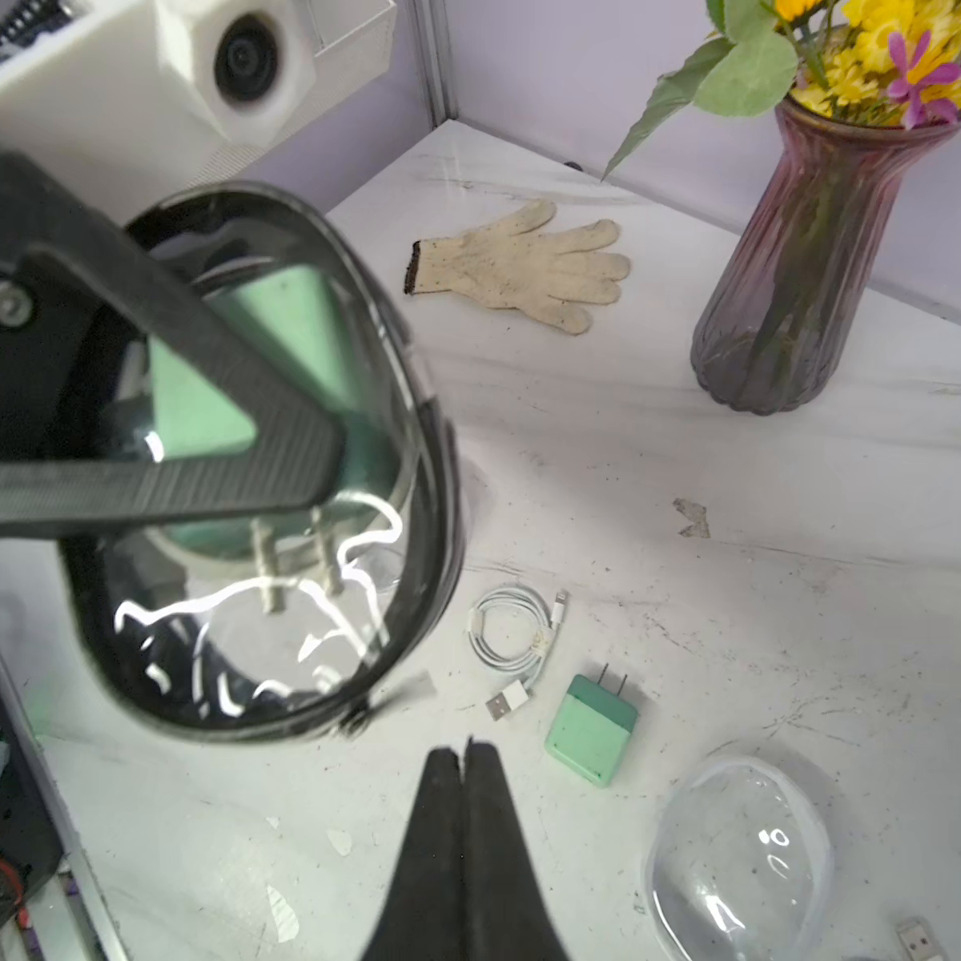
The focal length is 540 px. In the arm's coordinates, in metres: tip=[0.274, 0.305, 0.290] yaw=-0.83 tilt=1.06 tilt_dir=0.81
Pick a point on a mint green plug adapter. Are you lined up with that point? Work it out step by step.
Mint green plug adapter: pixel (597, 718)
Spot straight below the gripper: (517, 836)
Error right in the picture ≈ 0.051 m
Error up in the picture ≈ 0.054 m
Picture right, in the arm's axes = (cos(yaw), sin(yaw)) = (cos(-0.83), sin(-0.83)) = (0.675, -0.738)
Picture up, in the arm's axes = (-sin(yaw), cos(yaw)) = (0.738, 0.675)
Move = error right · picture right + error up · picture up = 0.051 · (0.675, -0.738) + 0.054 · (0.738, 0.675) = (0.074, -0.001) m
Goal = tip + move = (0.274, 0.305) + (0.074, -0.001) = (0.348, 0.304) m
Length of the move = √(0.074² + (-0.001)²) = 0.074 m
Lined up (within 0.02 m)? 0.074 ≥ 0.02, so no
